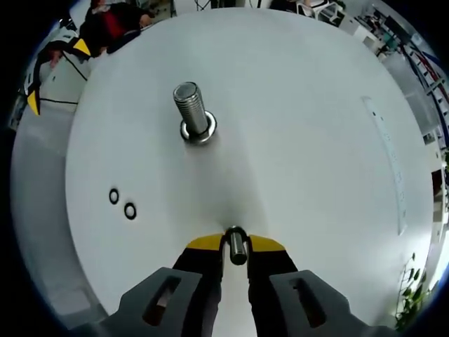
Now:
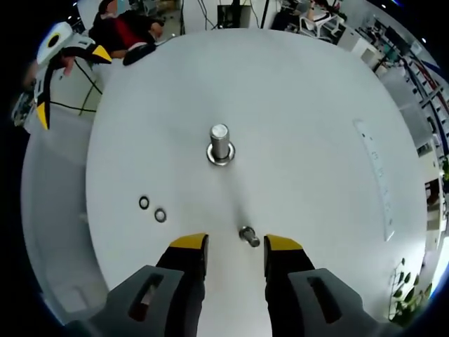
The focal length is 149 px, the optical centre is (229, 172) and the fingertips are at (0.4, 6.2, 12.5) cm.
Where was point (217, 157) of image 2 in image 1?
[193, 133]
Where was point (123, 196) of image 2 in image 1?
[96, 190]
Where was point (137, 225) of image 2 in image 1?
[110, 223]
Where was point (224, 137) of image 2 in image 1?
[193, 98]
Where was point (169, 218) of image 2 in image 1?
[139, 214]
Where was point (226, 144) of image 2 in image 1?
[201, 113]
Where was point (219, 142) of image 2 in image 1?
[189, 107]
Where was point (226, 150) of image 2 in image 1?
[204, 122]
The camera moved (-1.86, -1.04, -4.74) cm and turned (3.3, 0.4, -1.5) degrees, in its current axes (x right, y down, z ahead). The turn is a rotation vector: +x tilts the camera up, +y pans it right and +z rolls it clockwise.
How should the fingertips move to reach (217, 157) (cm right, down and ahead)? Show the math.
Match in image 1: (193, 133)
Lens distortion: small
With the camera's turn undone = (193, 133) rotated by (-3.3, -0.4, 1.5) degrees = (193, 141)
Disparity in x = 193 - 217 = -24 px
Pixels from centre = 193 - 229 = -36 px
Depth = (focal length * move right - pixels from centre * move ahead) / disparity = (149 * (-1.86) - (-36) * (-4.74)) / (-24) = (-277.14 - 170.64) / (-24) = -447.78 / (-24) = 18.7 cm
Right of the camera = (x - centre x) * depth / focal length = (217 - 229) * 18.7 / 149 = -1.5 cm
Down from the camera = (y - centre y) * depth / focal length = (157 - 172) * 18.7 / 149 = -1.9 cm
Offset = (right, down, depth) - fingertips = (-1.5, -1.9, 18.7) - (0.4, 6.2, 12.5) = (-1.9, -8.1, 6.2) cm
Between the fingers? no
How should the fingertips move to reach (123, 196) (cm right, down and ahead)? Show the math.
Match in image 1: (96, 190)
Lens distortion: too large to triangulate
Depth by eye ≈ 18.2 cm
Right of the camera ≈ -15.9 cm
Down from the camera ≈ 3.8 cm
Offset = (right, down, depth) - fingertips = (-15.9, 3.8, 18.2) - (0.4, 6.2, 12.5) = (-16.3, -2.4, 5.7) cm
Between the fingers? no
